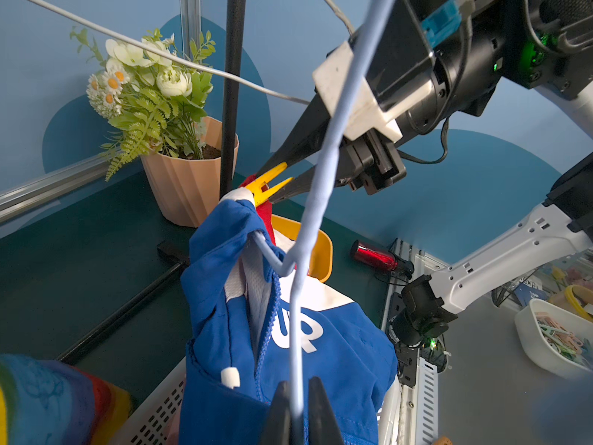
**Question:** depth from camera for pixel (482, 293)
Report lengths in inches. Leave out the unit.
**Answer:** 15.6

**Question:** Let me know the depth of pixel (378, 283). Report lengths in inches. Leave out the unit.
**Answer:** 24.4

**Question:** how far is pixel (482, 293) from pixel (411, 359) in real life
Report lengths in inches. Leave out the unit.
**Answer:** 7.4

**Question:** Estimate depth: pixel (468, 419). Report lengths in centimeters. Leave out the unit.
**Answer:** 43.5

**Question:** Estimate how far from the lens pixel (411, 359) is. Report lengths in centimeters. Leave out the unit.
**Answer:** 48.2

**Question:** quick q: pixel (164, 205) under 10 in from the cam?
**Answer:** no

